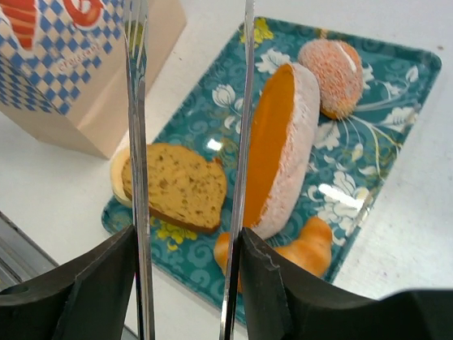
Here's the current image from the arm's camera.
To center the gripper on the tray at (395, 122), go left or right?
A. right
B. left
A
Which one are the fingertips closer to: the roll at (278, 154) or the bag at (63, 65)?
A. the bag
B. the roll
B
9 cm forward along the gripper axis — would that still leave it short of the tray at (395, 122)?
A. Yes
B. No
A
